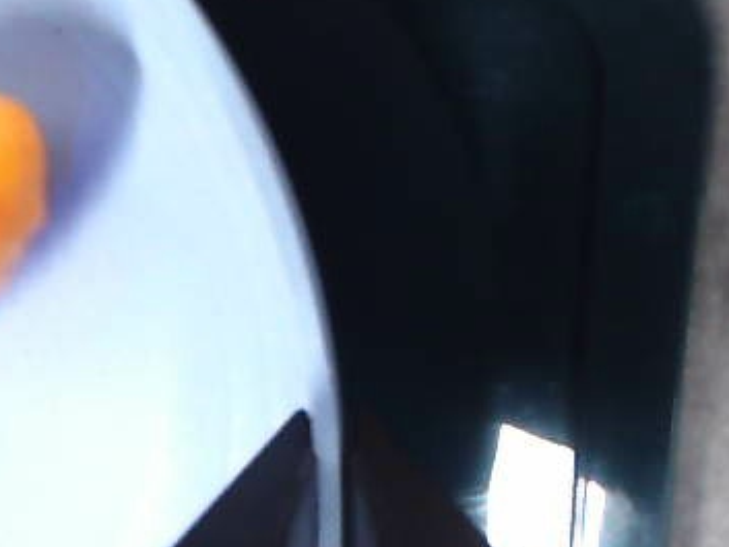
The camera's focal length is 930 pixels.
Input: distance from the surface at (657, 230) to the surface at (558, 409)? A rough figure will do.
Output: 3 cm
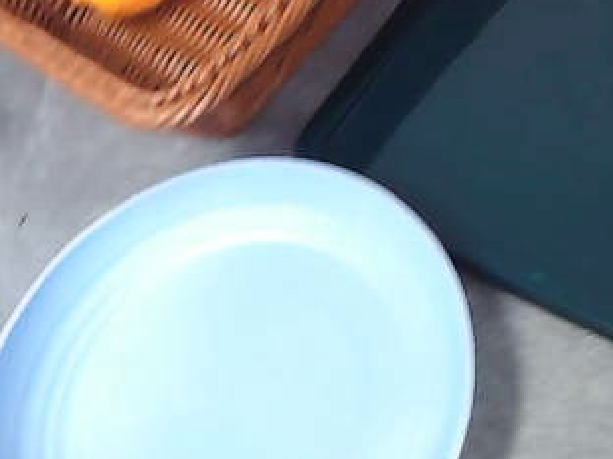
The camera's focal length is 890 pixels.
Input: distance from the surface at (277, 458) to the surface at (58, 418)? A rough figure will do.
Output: 10 cm
